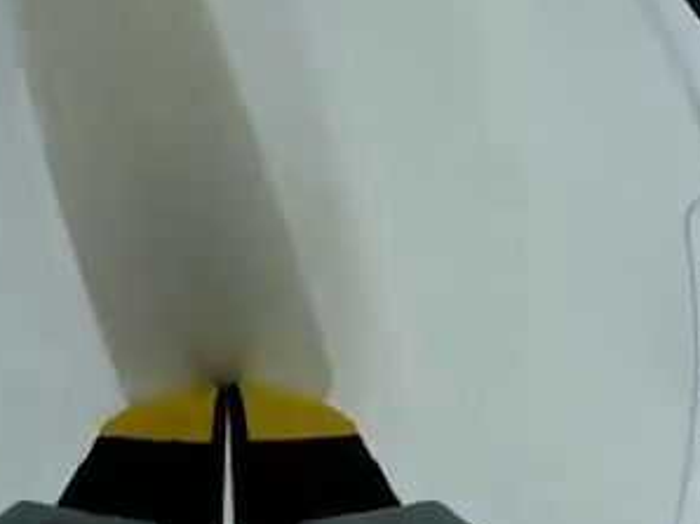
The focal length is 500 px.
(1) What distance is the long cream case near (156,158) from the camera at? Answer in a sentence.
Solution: The long cream case near (156,158) sits 14.2 centimeters from the camera.
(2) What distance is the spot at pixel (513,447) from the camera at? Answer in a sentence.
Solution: The spot at pixel (513,447) sits 18.1 centimeters from the camera.
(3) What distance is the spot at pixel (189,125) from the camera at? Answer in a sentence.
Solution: The spot at pixel (189,125) sits 14.4 centimeters from the camera.
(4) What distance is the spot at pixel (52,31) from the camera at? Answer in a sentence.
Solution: The spot at pixel (52,31) sits 13.0 centimeters from the camera.
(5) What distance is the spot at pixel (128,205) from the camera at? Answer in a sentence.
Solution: The spot at pixel (128,205) sits 14.1 centimeters from the camera.
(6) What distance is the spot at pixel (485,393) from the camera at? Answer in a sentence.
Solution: The spot at pixel (485,393) sits 17.5 centimeters from the camera.
